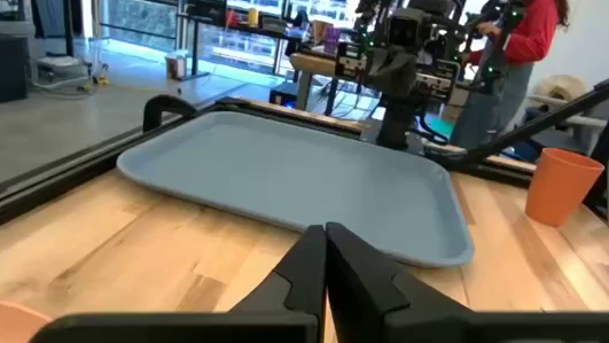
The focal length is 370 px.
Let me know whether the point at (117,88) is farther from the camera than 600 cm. no
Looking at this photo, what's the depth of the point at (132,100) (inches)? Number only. 132.2
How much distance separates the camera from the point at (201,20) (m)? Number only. 3.800
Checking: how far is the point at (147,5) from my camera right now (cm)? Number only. 432.6
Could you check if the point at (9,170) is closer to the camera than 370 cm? yes
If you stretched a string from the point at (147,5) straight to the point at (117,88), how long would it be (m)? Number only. 1.372
